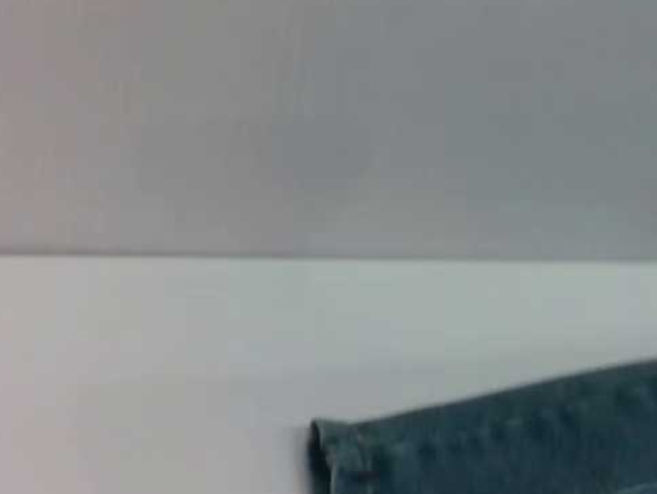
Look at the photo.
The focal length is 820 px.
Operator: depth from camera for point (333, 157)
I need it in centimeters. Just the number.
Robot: 37.7
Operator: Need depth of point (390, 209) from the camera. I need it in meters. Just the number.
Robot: 0.403
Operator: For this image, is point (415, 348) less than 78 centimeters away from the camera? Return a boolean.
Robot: true
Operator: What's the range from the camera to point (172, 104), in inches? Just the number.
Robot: 13.8
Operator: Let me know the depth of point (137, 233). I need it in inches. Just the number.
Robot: 15.8
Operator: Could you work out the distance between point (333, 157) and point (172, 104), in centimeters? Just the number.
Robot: 7.6
